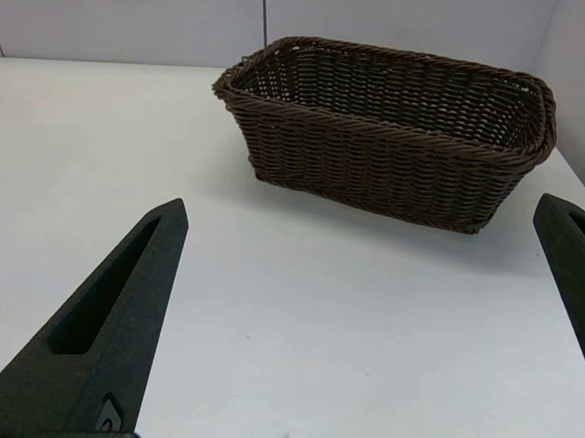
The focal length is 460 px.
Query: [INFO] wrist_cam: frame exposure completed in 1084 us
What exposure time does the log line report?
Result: The log reports an exposure time of 1084 us.
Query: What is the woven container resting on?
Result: The basket is resting on a white surface.
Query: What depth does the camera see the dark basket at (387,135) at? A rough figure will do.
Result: 35 cm.
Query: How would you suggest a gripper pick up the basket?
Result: Grip one side wall at the rim
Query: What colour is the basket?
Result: Dark brown
